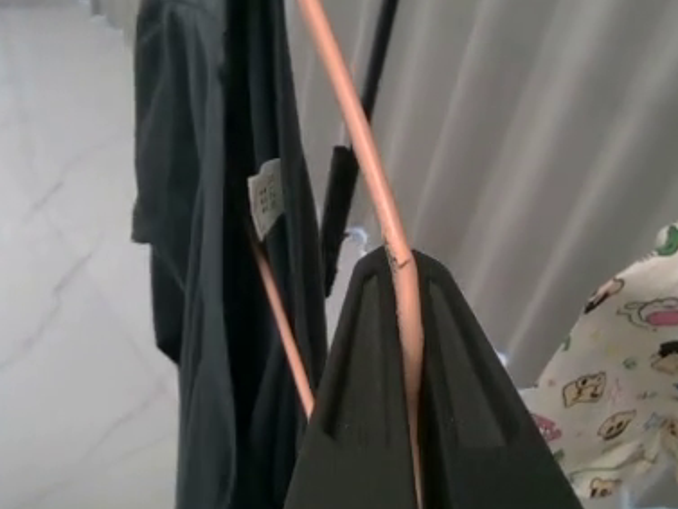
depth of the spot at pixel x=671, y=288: 1.6 ft
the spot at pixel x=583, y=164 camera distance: 4.0 ft
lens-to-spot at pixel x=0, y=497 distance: 3.6 ft
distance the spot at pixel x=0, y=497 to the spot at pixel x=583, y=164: 4.4 ft
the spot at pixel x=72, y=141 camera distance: 6.8 ft
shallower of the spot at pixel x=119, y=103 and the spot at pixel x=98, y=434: the spot at pixel x=98, y=434
